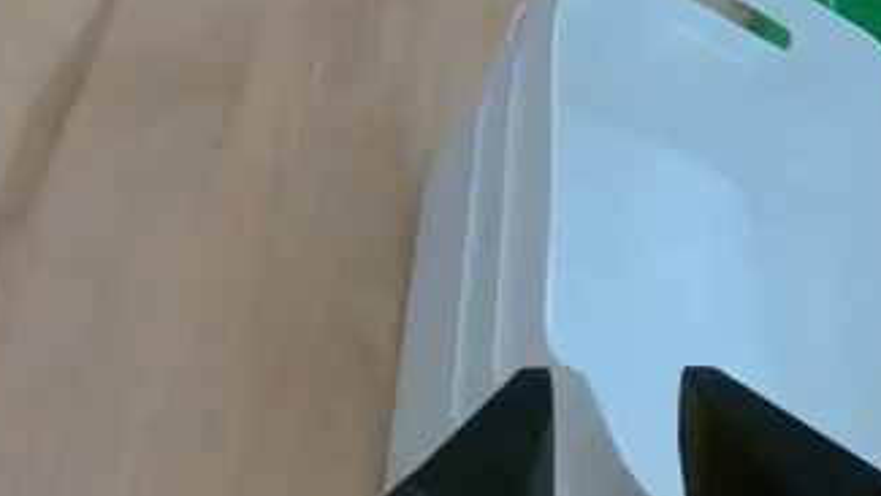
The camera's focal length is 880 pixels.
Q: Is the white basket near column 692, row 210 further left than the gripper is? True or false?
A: false
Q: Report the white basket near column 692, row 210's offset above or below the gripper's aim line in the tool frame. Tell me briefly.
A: Shift 50 mm down.
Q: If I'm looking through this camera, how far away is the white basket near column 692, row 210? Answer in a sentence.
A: Looking through the camera, the white basket near column 692, row 210 is about 347 mm away.
